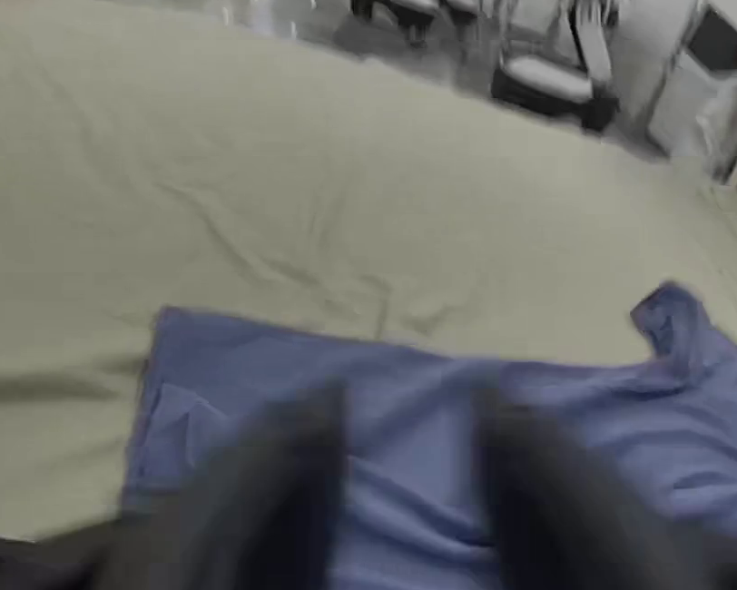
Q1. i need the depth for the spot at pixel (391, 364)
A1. about 38.1 centimeters

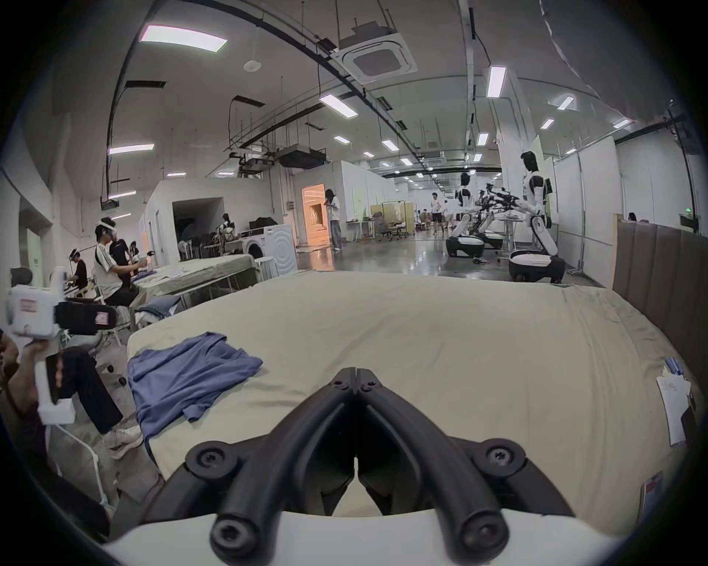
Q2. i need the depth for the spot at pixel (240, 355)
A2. about 45.6 centimeters

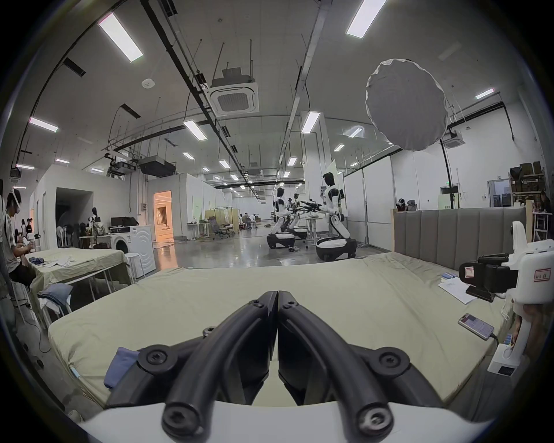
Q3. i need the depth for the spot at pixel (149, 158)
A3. about 495.1 centimeters

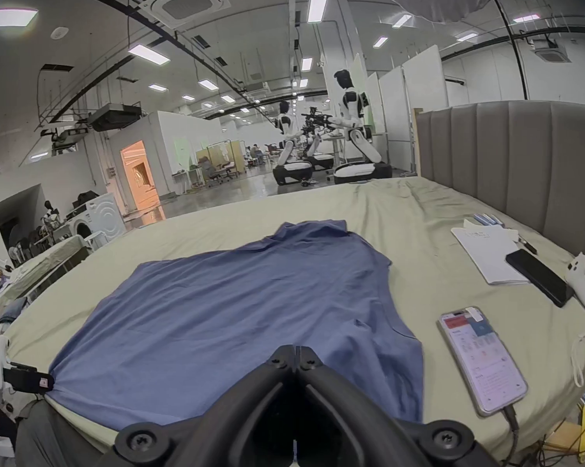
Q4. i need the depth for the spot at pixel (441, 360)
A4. about 19.3 centimeters

